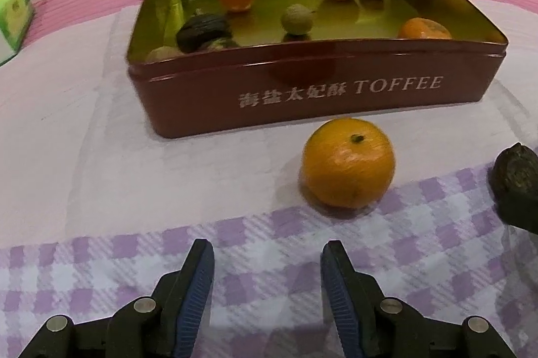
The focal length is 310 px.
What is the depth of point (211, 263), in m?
0.119
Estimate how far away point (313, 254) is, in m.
0.127
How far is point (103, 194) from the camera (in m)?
0.145
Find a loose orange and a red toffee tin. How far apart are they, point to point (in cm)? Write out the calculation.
Loose orange: pixel (347, 162), depth ≈ 11.7 cm
Red toffee tin: pixel (314, 95), depth ≈ 15.4 cm
Difference in the image plane ≈ 3.6 cm
Depth difference = 15.4 - 11.7 = 3.7 cm
Straight-line distance = sqrt(difference in the image plane^2 + depth difference^2) = sqrt(3.6^2 + 3.7^2) = 5.2 cm
